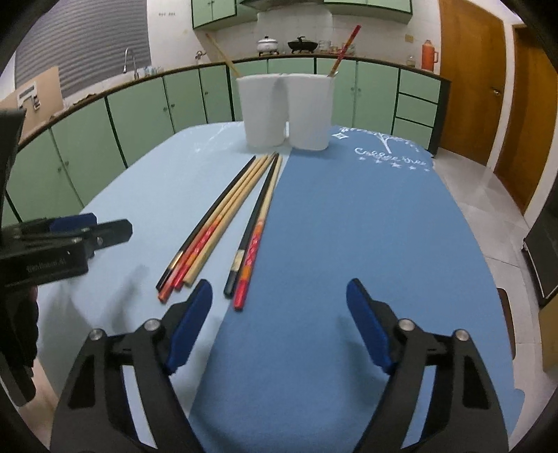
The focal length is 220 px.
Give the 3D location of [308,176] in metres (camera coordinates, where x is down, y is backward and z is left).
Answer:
(-0.065, -0.264, -0.036)

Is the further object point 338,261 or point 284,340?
point 338,261

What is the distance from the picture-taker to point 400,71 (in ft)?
3.86

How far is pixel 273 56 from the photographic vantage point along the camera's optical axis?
4.992 ft

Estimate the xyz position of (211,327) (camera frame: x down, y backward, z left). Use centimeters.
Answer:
(6.6, -12.7, 4.6)

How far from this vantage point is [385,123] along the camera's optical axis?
1550mm

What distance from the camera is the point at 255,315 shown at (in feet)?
0.44

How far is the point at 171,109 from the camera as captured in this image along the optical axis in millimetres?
1338

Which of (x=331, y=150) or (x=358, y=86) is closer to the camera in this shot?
(x=331, y=150)

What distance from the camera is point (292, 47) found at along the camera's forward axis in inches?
61.43

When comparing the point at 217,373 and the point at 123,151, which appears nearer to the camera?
the point at 217,373

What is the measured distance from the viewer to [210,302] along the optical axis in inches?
4.28

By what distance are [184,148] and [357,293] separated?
0.41 meters

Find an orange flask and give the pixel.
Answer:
(428,55)

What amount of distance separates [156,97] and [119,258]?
159.8cm

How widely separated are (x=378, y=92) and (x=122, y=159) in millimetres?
2059

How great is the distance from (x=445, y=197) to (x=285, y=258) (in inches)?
9.58

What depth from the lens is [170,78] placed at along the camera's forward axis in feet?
3.92
